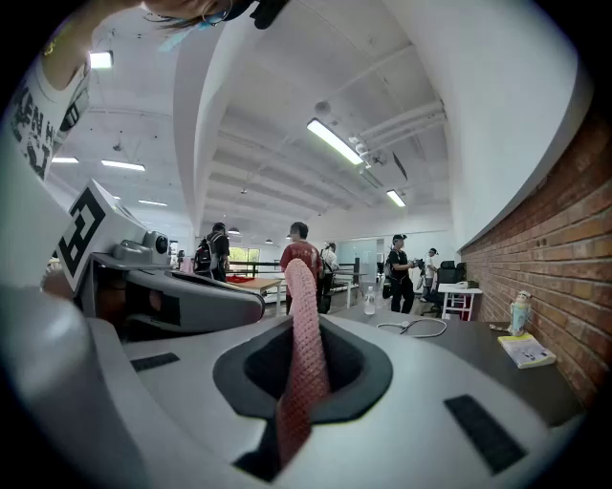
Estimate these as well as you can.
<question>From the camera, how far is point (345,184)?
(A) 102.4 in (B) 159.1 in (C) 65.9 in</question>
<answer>(B) 159.1 in</answer>
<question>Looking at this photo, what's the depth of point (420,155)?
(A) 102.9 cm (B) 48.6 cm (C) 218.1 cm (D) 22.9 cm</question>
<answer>(C) 218.1 cm</answer>
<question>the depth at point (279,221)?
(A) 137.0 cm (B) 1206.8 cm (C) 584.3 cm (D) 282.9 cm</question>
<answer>(C) 584.3 cm</answer>
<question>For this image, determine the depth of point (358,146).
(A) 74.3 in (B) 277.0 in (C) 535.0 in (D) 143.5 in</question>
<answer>(A) 74.3 in</answer>
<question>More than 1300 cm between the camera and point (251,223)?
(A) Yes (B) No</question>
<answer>(B) No</answer>
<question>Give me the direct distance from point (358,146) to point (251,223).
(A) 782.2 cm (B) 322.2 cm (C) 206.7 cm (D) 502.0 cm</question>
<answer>(D) 502.0 cm</answer>
